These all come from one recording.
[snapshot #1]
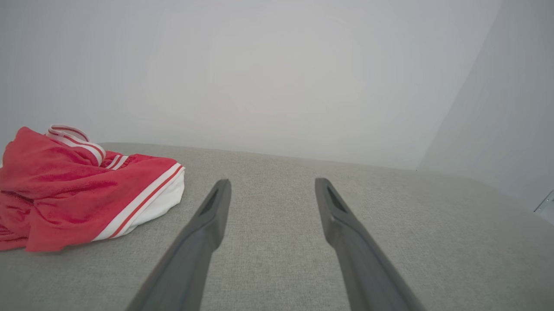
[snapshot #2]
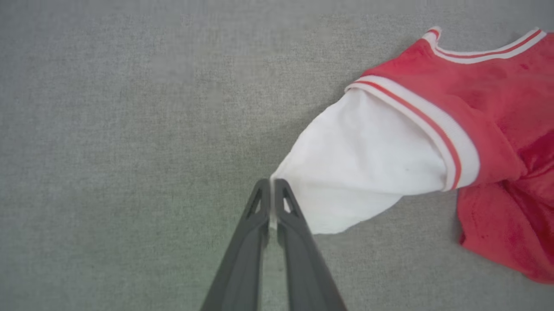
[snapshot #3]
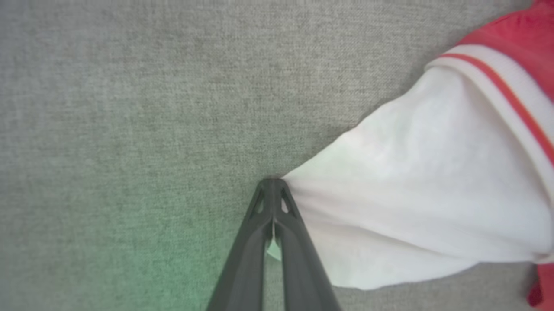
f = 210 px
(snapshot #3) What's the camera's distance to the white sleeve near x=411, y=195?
8.9 cm
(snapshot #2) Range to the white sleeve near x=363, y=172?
11.4 cm
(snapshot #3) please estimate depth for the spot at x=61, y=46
7.8 cm
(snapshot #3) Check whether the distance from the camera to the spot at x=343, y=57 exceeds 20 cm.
Nope
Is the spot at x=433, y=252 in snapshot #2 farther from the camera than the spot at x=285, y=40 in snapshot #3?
Yep
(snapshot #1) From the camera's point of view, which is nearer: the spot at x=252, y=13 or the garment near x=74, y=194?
The garment near x=74, y=194
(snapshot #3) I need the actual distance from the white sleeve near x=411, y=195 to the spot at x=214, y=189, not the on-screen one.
8.3 cm
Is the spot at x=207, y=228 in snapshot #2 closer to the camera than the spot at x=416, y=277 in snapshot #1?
Yep
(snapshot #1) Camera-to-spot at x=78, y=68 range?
46.7 cm
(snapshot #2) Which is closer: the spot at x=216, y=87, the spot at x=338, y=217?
The spot at x=338, y=217
